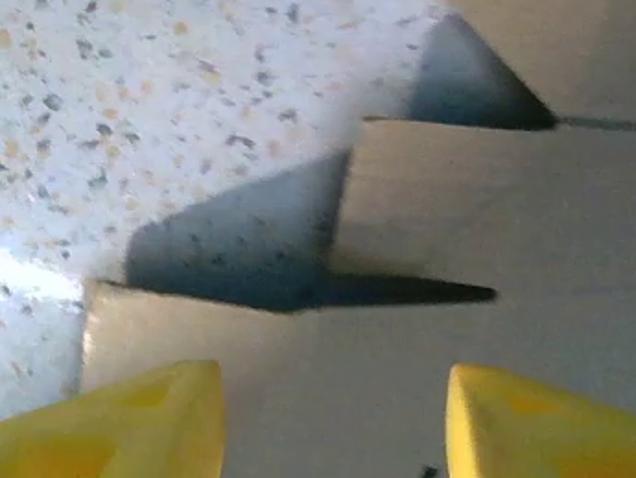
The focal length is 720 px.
Report fingertip-to-paper box @ [620, 231] range. Report lengths in cm. Round it. -> About 12 centimeters
